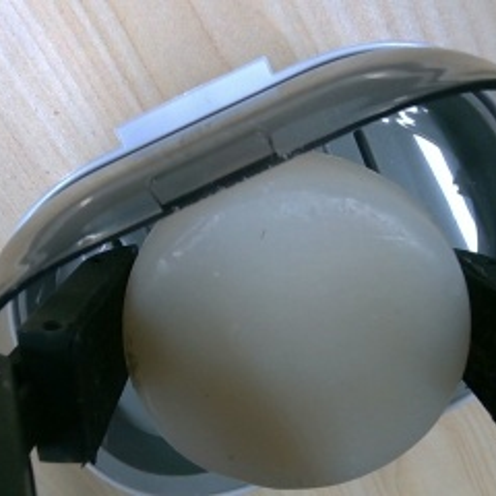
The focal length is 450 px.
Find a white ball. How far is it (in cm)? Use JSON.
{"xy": [296, 329], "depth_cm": 7.7}
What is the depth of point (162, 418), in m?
0.085
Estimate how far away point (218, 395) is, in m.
0.081
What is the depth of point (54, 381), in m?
0.067
